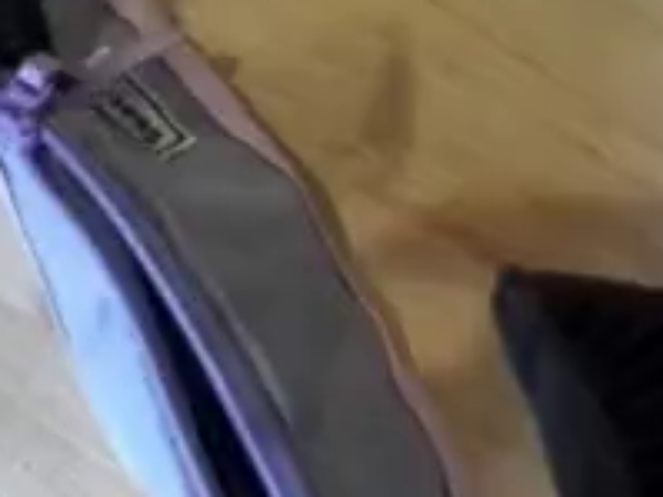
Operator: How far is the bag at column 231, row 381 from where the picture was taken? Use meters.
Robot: 0.299m.
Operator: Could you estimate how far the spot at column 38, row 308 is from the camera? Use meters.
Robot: 0.399m.
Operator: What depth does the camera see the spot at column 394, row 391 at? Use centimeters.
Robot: 35.8cm.
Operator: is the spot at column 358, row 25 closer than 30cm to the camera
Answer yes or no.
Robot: No.
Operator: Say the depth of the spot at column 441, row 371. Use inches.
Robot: 15.4in.
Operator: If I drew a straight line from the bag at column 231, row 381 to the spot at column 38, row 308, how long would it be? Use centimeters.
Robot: 12.4cm.
